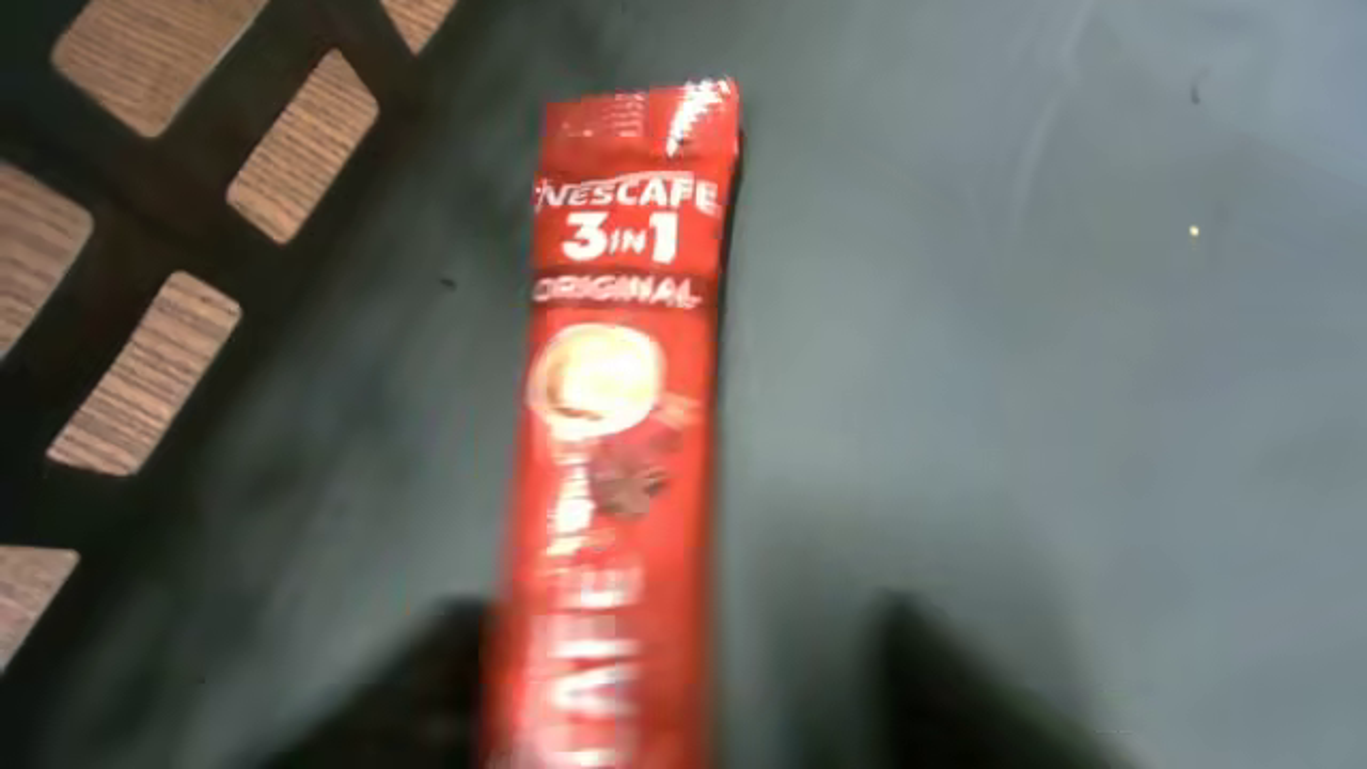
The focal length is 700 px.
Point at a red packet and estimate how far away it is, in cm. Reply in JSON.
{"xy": [601, 629], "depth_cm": 9.2}
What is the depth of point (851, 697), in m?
0.10
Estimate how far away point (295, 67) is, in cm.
9.3
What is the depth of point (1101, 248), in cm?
12.1
